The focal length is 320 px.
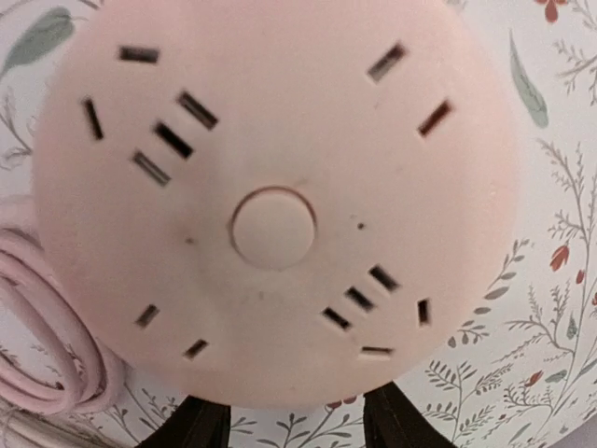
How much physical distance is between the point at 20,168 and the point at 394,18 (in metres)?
0.108

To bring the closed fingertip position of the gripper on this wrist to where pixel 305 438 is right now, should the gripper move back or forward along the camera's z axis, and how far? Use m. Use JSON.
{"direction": "forward", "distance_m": 0.030}

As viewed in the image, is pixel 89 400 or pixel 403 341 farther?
pixel 89 400

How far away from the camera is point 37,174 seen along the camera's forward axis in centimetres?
4.8

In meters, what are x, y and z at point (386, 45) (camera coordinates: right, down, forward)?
(0.014, -0.027, 0.043)

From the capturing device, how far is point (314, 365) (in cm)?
6.3

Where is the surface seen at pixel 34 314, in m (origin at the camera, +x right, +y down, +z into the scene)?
(-0.103, 0.037, 0.092)

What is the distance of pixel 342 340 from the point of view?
0.198ft

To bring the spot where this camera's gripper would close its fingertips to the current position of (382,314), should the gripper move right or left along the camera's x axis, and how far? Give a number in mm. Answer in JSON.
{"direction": "right", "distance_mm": 17}

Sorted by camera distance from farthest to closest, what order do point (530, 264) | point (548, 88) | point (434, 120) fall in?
point (530, 264)
point (548, 88)
point (434, 120)

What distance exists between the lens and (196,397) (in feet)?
0.237

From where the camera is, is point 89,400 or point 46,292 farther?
point 89,400

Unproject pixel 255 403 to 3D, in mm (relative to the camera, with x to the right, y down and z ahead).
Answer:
(-10, 44, 67)

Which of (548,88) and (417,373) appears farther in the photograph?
(417,373)

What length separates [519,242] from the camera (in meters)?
0.093

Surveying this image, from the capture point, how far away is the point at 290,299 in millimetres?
57

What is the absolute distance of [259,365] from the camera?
0.203ft

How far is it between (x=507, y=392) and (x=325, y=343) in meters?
0.143

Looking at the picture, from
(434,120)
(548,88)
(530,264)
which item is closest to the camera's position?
(434,120)

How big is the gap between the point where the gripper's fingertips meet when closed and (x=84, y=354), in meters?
0.084

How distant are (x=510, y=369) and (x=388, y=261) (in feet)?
0.415

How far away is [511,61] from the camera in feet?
0.233

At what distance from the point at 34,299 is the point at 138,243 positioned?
0.275 feet

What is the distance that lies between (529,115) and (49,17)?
0.146 meters

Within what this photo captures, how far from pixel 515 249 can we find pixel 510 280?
13 mm

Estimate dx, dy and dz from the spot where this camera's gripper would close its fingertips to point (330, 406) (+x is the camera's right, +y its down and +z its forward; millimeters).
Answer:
(14, 24, 22)

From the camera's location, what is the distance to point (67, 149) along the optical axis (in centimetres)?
4.6
